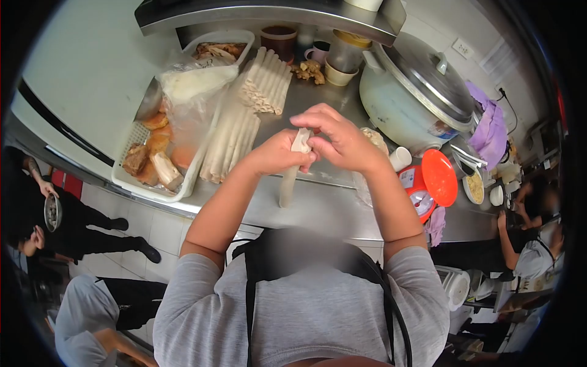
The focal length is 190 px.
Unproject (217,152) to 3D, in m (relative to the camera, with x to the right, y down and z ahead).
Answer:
(-0.170, -0.073, 0.435)

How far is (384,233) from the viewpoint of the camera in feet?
1.024

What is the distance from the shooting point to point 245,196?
293 mm

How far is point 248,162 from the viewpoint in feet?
0.870

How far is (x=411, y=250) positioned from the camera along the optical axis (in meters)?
0.241

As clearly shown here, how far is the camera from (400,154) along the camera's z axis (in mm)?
505

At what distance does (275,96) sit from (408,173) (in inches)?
19.05

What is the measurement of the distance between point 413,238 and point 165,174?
579mm

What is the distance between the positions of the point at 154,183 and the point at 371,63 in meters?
0.711

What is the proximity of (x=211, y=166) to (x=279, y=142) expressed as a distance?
0.767 feet

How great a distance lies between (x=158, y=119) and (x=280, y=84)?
16.07 inches

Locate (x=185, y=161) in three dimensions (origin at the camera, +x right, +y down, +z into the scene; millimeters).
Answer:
(-269, -53, 446)

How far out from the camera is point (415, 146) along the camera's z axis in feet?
1.657

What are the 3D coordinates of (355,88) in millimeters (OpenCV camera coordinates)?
(265, -363, 629)

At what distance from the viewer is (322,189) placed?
525mm

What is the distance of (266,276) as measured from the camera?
20.2 centimetres

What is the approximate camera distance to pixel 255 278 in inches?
7.69

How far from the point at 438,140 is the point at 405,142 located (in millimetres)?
120
